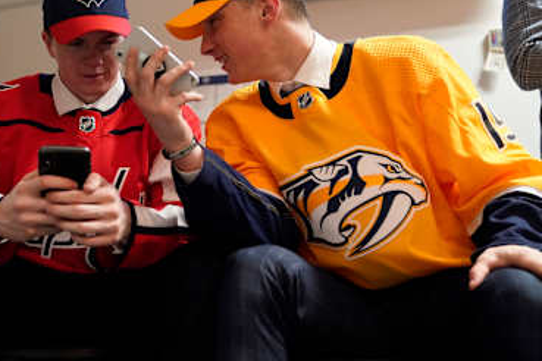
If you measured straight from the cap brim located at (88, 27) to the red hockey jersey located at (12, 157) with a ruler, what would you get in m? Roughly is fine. 0.3 m
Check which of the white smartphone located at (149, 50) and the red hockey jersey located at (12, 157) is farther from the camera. The red hockey jersey
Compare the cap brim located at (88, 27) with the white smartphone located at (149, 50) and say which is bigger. The cap brim
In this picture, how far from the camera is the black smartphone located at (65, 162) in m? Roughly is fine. 1.3 m
